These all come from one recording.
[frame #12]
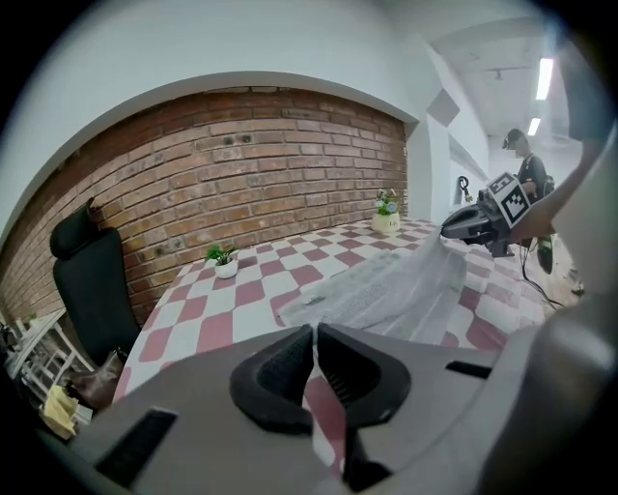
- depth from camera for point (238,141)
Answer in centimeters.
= 46.1
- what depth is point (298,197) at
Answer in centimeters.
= 64.0
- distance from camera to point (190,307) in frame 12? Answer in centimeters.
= 25.7
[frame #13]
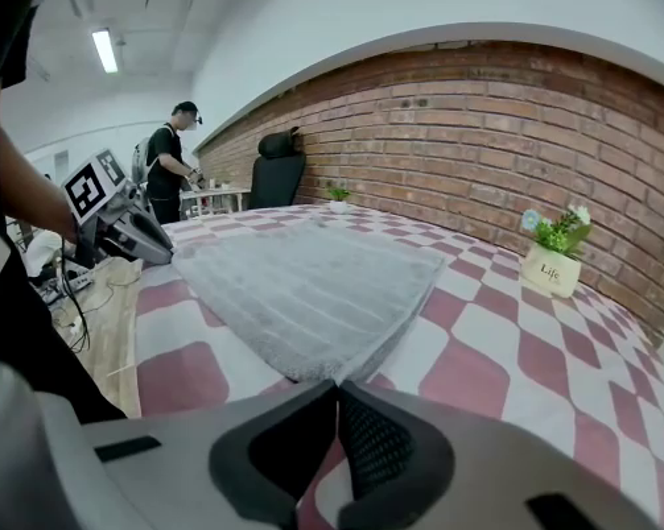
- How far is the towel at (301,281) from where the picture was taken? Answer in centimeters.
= 22.7
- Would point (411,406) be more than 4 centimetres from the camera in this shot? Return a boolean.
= True
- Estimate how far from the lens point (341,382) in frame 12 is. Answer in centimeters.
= 7.6
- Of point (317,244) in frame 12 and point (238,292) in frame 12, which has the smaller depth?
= point (238,292) in frame 12
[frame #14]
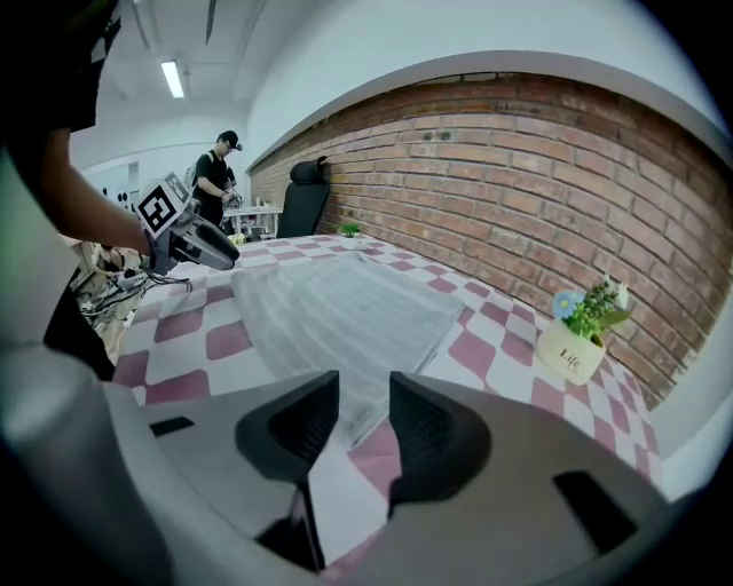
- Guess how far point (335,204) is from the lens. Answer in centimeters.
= 97.4
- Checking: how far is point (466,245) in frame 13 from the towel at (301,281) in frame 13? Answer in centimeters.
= 48.1
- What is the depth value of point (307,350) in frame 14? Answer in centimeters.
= 20.0
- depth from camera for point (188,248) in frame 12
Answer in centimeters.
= 49.6
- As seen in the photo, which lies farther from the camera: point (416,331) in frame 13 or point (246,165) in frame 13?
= point (246,165) in frame 13
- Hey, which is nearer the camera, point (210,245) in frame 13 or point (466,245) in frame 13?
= point (210,245) in frame 13
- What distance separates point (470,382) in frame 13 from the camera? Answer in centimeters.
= 11.8
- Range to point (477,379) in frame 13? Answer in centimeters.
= 12.1
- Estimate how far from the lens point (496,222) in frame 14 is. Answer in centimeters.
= 42.6
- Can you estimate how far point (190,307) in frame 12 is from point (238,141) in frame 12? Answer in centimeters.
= 59.6
